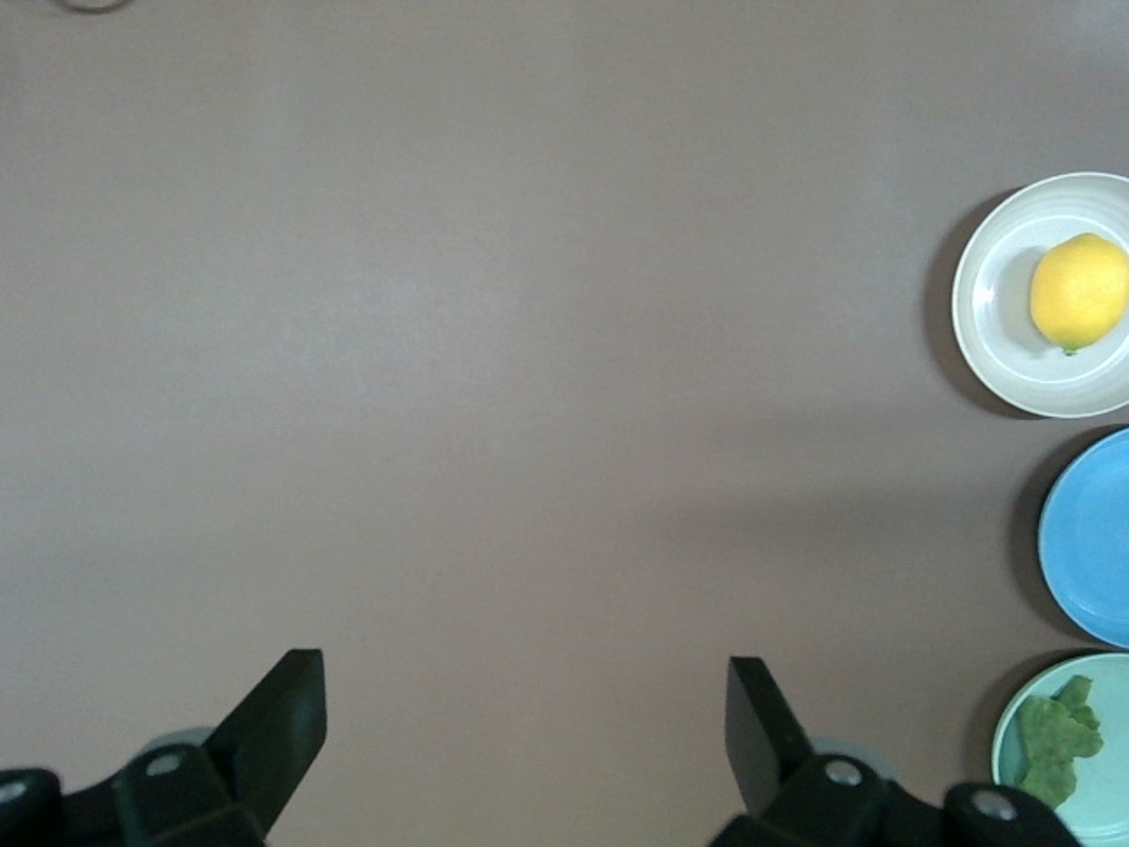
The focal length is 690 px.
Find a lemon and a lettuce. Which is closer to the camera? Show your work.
Lemon: pixel (1080, 292), depth ≈ 52.1 cm
Lettuce: pixel (1059, 742), depth ≈ 59.2 cm
Compare the depths: 52.1 < 59.2
Answer: lemon
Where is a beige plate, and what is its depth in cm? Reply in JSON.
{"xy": [988, 336], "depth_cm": 57.4}
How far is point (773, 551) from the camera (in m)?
0.608
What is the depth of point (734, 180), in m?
0.579
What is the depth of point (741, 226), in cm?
58.3
